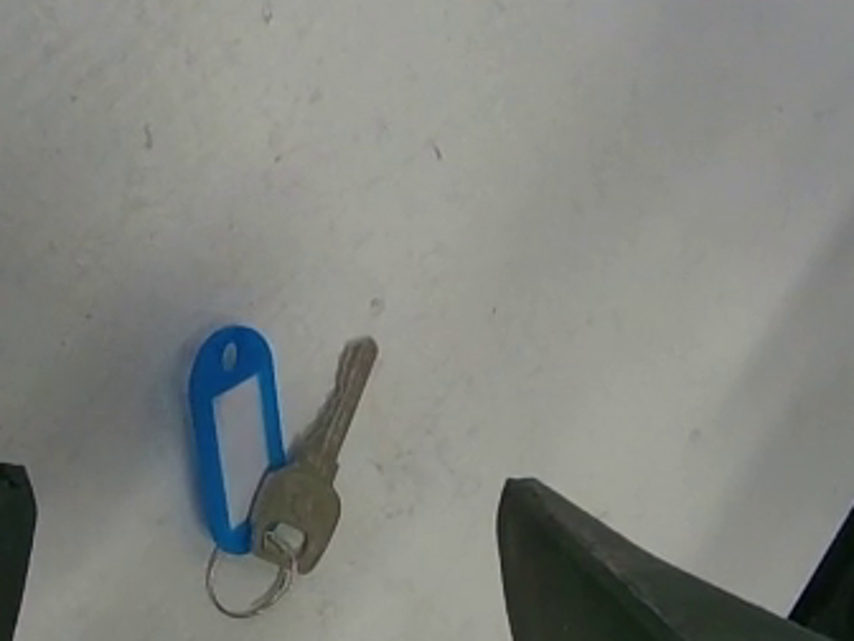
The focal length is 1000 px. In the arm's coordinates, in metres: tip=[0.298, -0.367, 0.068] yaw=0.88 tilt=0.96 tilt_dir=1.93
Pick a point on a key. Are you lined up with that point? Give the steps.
Key: at (293, 507)
Spot straight below the gripper: (116, 448)
Gap right in the image ≈ 0.040 m
Gap up in the image ≈ -0.015 m
Image right, in the arm's axes = (cos(yaw), sin(yaw)) = (cos(0.88), sin(0.88)) = (0.637, 0.771)
Image up, in the arm's axes = (-sin(yaw), cos(yaw)) = (-0.771, 0.637)
Move = gap right × image right + gap up × image up = 0.040 × (0.637, 0.771) + (-0.015) × (-0.771, 0.637) = (0.037, 0.021) m
New position = tip + move = (0.298, -0.367) + (0.037, 0.021) = (0.335, -0.346) m
Length of the move = √(0.037² + 0.021²) = 0.043 m
Lined up (within 0.02 m)? 0.043 ≥ 0.02, so no
